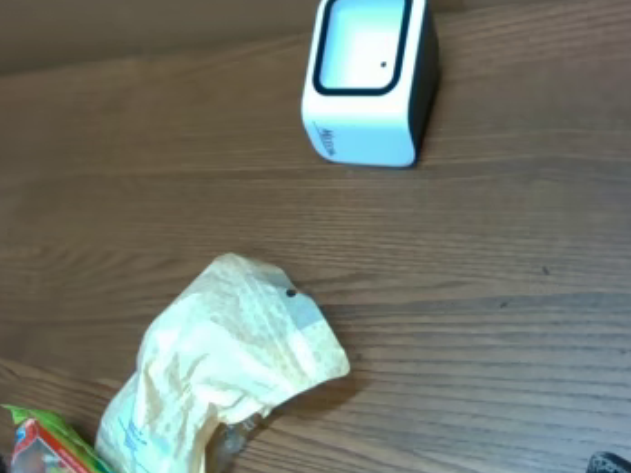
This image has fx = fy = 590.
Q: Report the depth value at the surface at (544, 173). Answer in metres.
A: 0.433 m.
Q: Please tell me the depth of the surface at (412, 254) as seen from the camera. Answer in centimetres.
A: 44.3 cm.
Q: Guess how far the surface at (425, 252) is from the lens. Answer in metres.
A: 0.440 m.
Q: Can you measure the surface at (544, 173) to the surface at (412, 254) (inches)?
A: 4.4 in.
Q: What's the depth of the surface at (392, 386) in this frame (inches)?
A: 15.8 in.
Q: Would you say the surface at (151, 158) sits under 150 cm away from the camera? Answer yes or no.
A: Yes.
